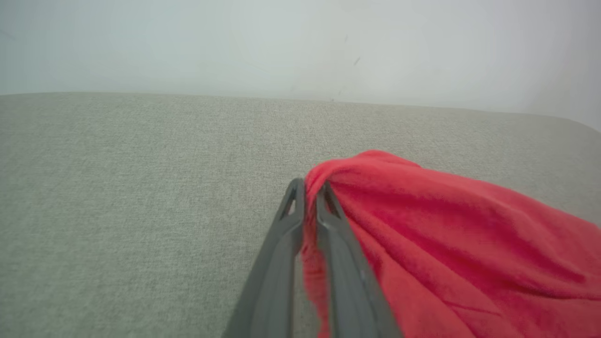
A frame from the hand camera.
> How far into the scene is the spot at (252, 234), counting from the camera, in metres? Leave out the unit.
0.153
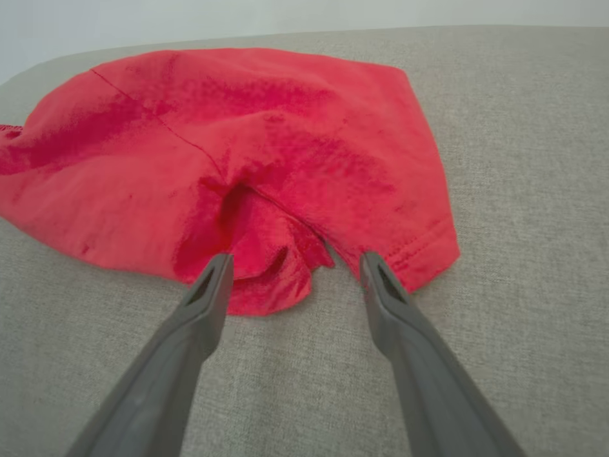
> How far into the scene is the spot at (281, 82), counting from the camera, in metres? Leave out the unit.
0.181
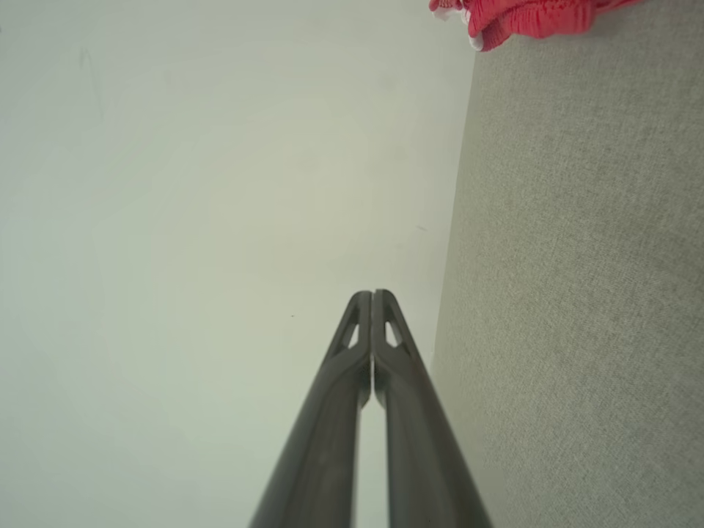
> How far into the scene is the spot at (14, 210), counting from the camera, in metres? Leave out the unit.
0.448
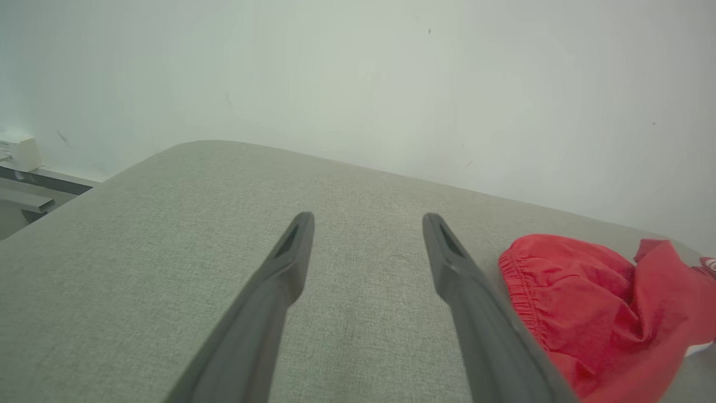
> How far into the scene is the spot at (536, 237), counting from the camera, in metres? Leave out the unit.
0.283
